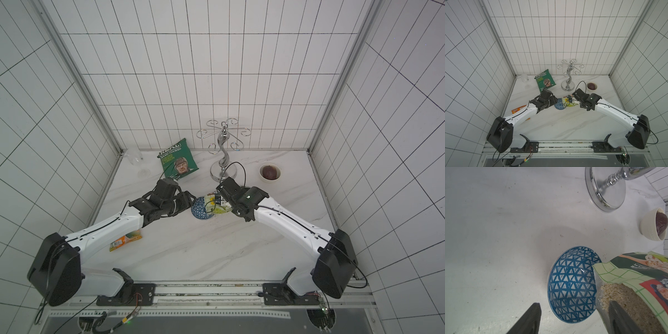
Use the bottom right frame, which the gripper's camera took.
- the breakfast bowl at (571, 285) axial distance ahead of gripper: 3.8 in
